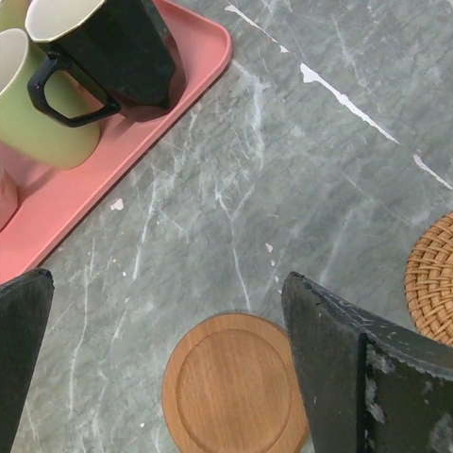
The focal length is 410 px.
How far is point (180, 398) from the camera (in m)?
0.24
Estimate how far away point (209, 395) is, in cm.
23.5
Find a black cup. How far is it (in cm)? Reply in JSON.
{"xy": [116, 52], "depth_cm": 27.6}
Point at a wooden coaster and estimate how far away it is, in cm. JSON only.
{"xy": [233, 408], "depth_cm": 22.6}
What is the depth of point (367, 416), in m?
0.08
